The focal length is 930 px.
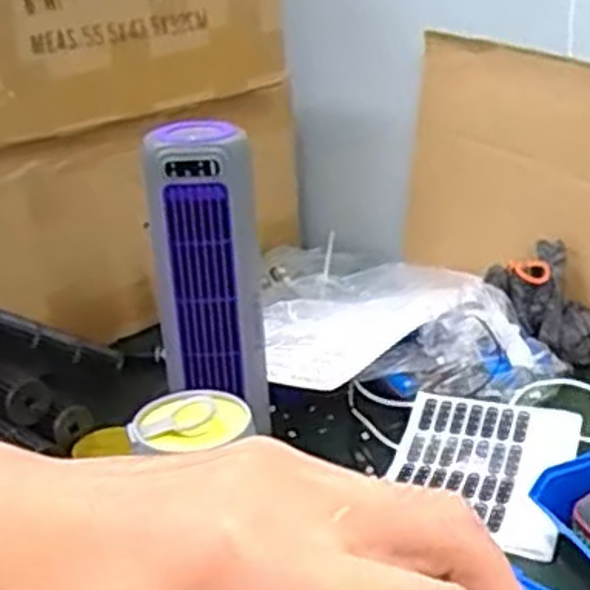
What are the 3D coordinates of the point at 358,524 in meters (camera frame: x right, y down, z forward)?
(0.015, 0.055, 0.220)

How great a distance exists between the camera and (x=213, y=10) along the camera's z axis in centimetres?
107.4

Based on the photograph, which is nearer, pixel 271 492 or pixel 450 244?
pixel 271 492

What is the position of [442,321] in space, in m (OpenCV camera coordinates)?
(0.147, 0.026, 0.916)

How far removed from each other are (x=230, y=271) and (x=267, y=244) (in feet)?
1.837

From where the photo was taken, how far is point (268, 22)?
44.76 inches

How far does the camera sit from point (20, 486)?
0.251 m

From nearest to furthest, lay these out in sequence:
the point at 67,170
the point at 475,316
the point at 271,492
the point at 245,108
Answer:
the point at 271,492, the point at 475,316, the point at 67,170, the point at 245,108

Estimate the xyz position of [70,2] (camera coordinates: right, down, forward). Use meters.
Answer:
(-0.220, -0.287, 0.941)

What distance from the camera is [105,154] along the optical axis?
1.058m

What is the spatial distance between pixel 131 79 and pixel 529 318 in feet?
1.627

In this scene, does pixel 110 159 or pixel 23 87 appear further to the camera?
pixel 110 159

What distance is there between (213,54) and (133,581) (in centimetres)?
95.9

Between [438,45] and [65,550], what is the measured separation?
947mm

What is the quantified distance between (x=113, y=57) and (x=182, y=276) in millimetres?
326

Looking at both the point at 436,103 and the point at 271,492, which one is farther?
the point at 436,103

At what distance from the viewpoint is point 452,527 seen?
225mm

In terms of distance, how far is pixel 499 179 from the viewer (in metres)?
1.043

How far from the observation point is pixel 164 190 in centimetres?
74.1

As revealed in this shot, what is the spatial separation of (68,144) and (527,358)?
0.529m

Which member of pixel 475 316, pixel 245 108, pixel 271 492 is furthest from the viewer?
pixel 245 108

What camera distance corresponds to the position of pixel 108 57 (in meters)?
0.999

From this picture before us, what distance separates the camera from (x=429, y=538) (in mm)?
224
